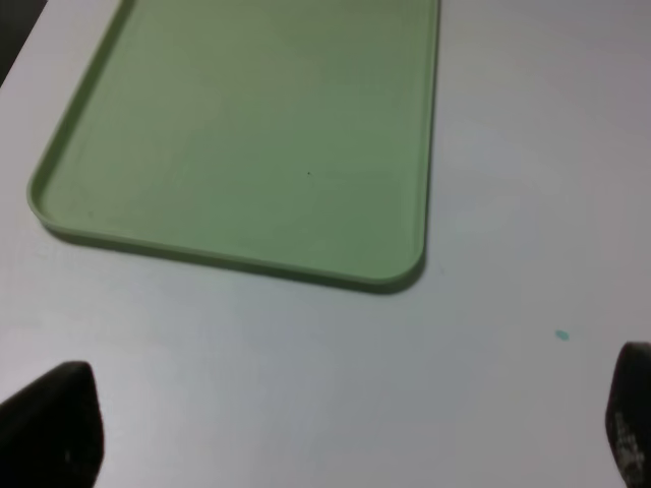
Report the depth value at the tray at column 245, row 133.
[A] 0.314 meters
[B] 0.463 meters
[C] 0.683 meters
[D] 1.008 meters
[B] 0.463 meters
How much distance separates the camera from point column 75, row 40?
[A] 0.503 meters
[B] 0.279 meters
[A] 0.503 meters
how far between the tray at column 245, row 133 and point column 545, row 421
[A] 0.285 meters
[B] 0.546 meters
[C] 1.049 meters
[A] 0.285 meters
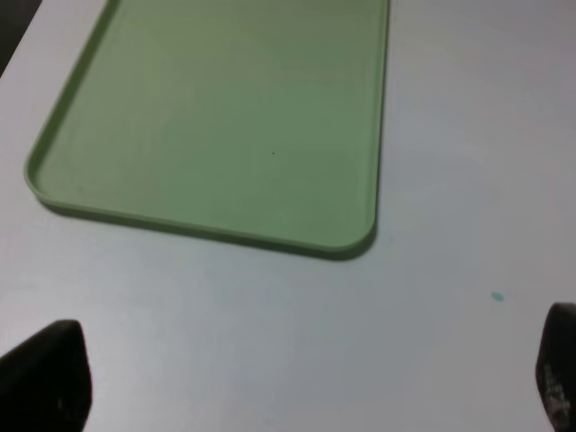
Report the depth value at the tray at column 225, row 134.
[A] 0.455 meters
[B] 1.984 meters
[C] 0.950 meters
[A] 0.455 meters
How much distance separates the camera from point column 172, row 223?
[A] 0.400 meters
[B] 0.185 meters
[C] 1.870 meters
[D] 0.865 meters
[A] 0.400 meters
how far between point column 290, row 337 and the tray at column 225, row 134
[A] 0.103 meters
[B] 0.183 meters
[B] 0.183 meters
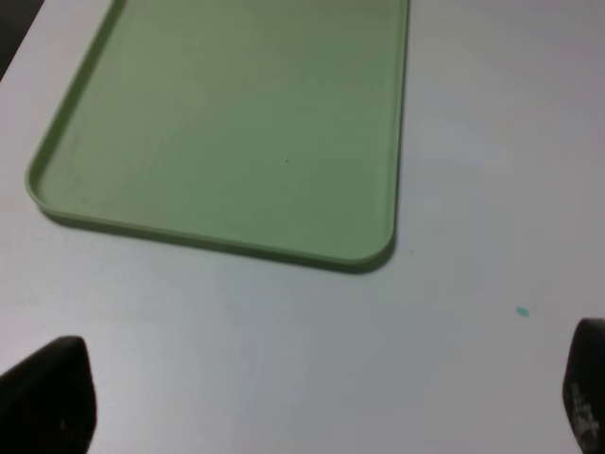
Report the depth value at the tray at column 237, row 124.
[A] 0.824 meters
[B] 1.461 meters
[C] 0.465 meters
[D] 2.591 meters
[C] 0.465 meters
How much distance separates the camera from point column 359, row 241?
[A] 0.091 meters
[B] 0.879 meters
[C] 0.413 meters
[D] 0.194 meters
[C] 0.413 meters
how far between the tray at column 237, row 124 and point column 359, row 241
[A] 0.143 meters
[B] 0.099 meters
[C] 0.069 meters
[A] 0.143 meters
